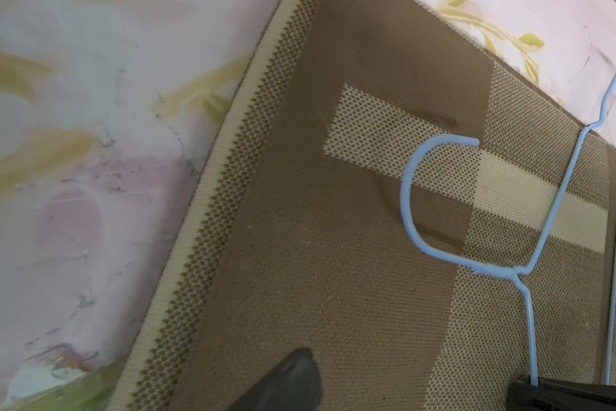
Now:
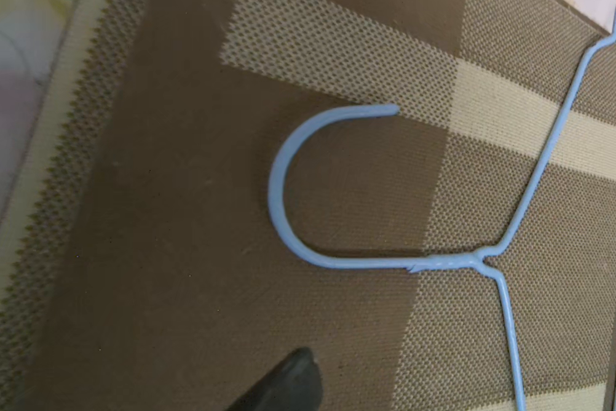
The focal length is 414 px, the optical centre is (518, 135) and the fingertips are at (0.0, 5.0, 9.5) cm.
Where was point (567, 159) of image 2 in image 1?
[561, 231]
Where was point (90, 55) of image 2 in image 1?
[235, 146]
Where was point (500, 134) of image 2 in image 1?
[510, 210]
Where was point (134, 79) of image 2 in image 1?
[264, 165]
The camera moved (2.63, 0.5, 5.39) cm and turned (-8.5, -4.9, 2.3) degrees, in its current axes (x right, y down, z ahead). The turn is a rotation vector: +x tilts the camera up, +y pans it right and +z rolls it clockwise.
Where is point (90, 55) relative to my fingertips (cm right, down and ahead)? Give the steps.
In image 1: (235, 146)
Lens distortion: small
Without the rotation = (235, 146) rotated by (8.5, 4.9, -2.3) degrees = (282, 96)
Parallax in x = 282 - 90 = 192 px
Pixels from centre = 282 - 518 = -236 px
Depth = (focal length * move right - pixels from centre * move ahead) / parallax = (414 * 2.63 - (-236) * 5.39) / 192 = (1088.82 - (-1272.04)) / 192 = 2360.86 / 192 = 12.3 cm
Right of the camera ≈ -12.8 cm
Down from the camera ≈ -2.2 cm
Offset = (right, down, depth) - fingertips = (-12.8, -2.2, 12.3) - (0.0, 5.0, 9.5) = (-12.8, -7.2, 2.8) cm
Between the fingers? no
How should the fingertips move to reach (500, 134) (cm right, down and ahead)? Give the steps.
In image 1: (510, 210)
Lens distortion: small
Without the rotation = (510, 210) rotated by (8.5, 4.9, -2.3) degrees = (547, 147)
Parallax in x = 547 - 500 = 47 px
Pixels from centre = 547 - 518 = 29 px
Depth = (focal length * move right - pixels from centre * move ahead) / parallax = (414 * 2.63 - 29 * 5.39) / 47 = (1088.82 - 156.31) / 47 = 932.51 / 47 = 19.8 cm
Right of the camera = (x - centre x) * depth / focal length = (500 - 518) * 19.8 / 414 = -0.9 cm
Down from the camera = (y - centre y) * depth / focal length = (134 - 135) * 19.8 / 414 = 0.0 cm
Offset = (right, down, depth) - fingertips = (-0.9, 0.0, 19.8) - (0.0, 5.0, 9.5) = (-0.9, -5.0, 10.3) cm
Between the fingers? no
